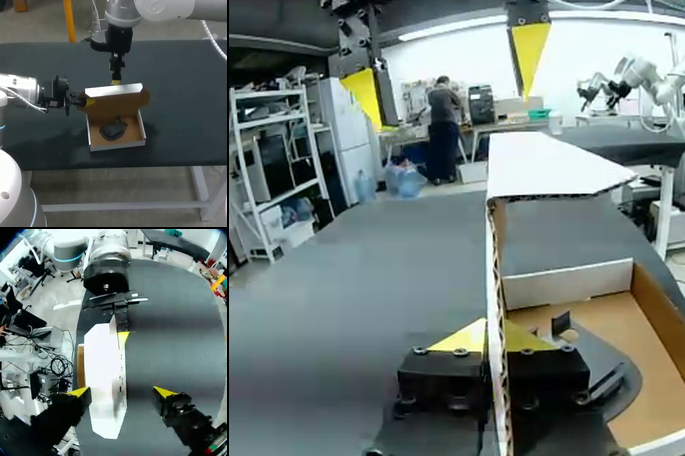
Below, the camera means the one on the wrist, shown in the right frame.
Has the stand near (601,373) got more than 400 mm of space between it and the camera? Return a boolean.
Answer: False
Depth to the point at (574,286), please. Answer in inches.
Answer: 9.9 in
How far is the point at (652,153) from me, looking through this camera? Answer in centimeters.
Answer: 110.5 cm
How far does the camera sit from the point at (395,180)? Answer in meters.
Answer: 3.994 m
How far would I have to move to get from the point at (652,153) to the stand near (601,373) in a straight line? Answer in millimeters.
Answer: 1332 mm
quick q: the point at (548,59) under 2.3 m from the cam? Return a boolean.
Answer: False
